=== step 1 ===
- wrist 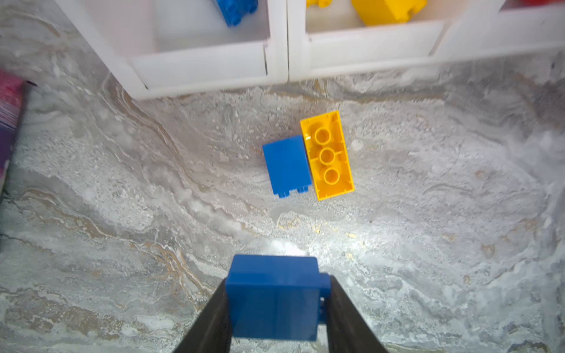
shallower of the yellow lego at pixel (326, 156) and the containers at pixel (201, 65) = containers
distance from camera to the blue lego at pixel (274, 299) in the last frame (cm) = 8.0
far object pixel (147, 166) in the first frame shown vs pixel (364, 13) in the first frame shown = pixel (147, 166) in the first frame shown
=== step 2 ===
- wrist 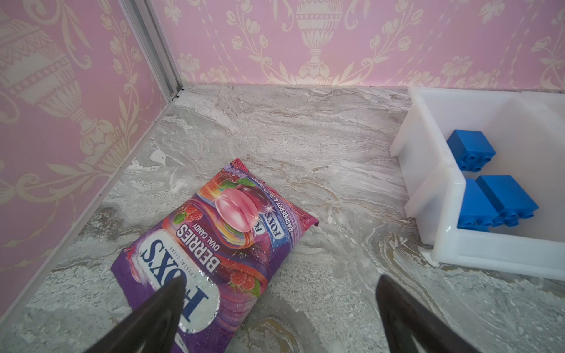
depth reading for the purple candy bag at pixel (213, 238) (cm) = 17.8
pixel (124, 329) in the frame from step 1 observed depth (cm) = 20.5
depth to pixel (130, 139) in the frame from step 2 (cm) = 37.1
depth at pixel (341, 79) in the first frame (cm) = 17.9
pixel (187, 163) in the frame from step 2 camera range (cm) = 28.3
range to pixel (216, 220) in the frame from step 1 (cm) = 19.3
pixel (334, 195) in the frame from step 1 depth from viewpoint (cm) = 16.7
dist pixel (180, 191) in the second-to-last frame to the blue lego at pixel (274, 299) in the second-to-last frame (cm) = 14.7
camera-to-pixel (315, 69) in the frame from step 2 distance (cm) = 42.2
